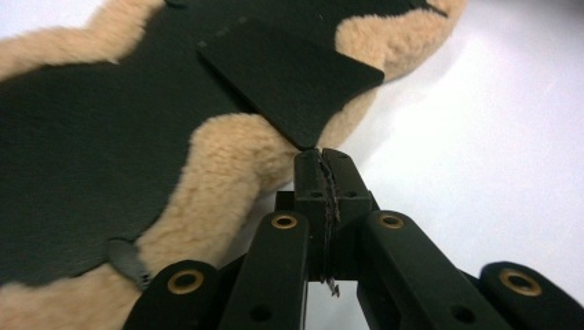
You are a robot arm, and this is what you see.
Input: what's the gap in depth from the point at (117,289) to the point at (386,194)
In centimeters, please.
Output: About 4.9 cm
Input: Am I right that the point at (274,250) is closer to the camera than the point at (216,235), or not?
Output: Yes
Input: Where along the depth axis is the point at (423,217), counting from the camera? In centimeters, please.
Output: About 12.8 cm
